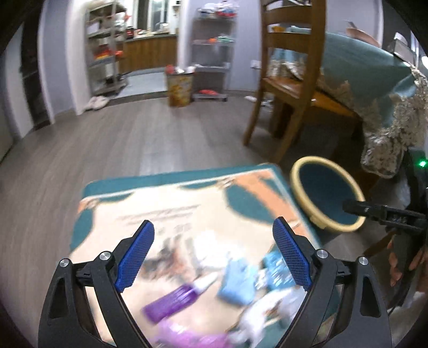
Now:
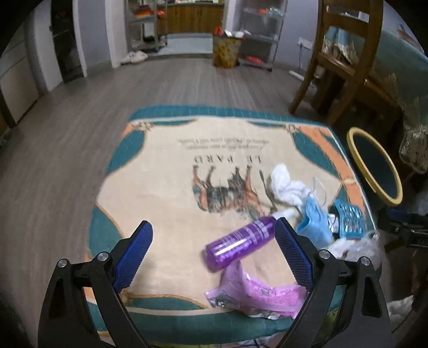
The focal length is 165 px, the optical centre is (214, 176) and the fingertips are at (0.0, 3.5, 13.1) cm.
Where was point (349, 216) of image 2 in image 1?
[282, 269]
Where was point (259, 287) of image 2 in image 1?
[188, 337]
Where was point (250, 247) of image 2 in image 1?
[180, 307]
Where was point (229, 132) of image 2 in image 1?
[163, 202]
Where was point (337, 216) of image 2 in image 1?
[268, 271]
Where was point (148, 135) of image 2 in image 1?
[96, 213]
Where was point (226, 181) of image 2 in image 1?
[158, 253]
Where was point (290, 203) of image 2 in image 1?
[214, 267]
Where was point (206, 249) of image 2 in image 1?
[145, 309]
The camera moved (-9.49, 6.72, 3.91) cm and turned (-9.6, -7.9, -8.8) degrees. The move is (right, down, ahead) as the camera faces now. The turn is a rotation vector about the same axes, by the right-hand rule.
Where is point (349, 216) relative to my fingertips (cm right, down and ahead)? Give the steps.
Same point in image 1: (282, 269)
Lens distortion: too large to triangulate
Depth by eye ≈ 19.8 cm
Right of the camera ≈ 22.3 cm
Down from the camera ≈ 6.6 cm
From the fingertips = (right, down, depth) - fingertips = (22.3, 6.6, 19.8) - (0.0, 3.5, 13.1) = (22.3, 3.1, 6.7) cm
Would the fingertips close on that exact spot? no
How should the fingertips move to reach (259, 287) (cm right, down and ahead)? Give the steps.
Same point in image 1: (188, 337)
Lens distortion: too large to triangulate
Depth by eye ≈ 14.6 cm
Right of the camera ≈ 4.9 cm
Down from the camera ≈ 12.1 cm
From the fingertips = (right, down, depth) - fingertips = (4.9, 12.1, 14.6) - (0.0, 3.5, 13.1) = (4.9, 8.6, 1.5) cm
Would the fingertips close on that exact spot? no
